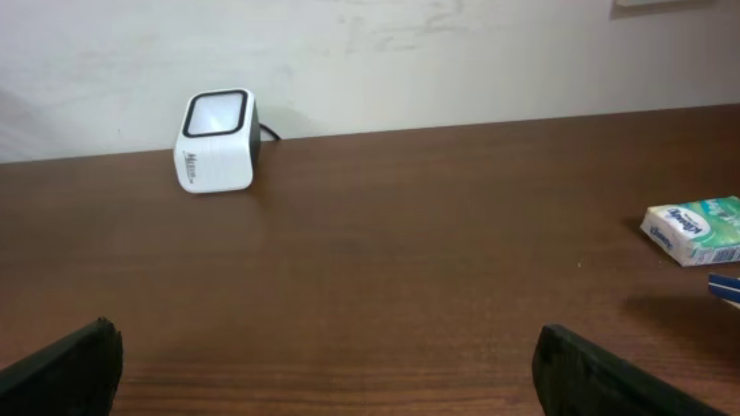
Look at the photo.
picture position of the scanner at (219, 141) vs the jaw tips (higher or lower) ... Higher.
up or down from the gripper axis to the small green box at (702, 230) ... Down.
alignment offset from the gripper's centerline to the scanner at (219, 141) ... Left: 12 cm; down: 9 cm.
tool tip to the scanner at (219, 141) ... 42 cm.
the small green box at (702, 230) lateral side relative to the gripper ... Right.
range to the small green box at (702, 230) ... 33 cm.
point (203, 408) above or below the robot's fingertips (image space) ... Below.
